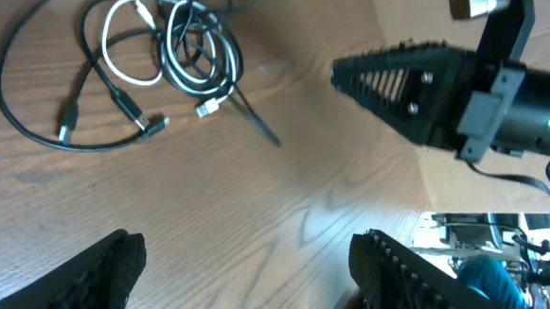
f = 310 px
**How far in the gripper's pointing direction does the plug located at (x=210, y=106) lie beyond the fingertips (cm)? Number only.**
27.2

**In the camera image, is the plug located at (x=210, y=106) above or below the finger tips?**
above

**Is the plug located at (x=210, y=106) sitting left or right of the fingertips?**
left

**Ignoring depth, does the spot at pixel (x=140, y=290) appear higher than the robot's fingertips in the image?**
no

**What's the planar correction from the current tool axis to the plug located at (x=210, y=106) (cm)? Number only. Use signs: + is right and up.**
(-4.5, -5.3)

